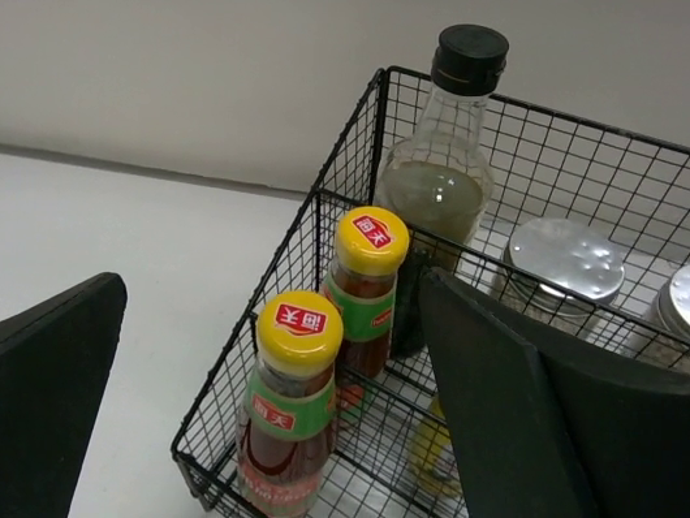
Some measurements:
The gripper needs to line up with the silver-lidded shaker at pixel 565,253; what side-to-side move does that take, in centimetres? Should be 14.9 centimetres to the right.
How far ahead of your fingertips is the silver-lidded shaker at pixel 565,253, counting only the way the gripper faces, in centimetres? About 7.3 centimetres.
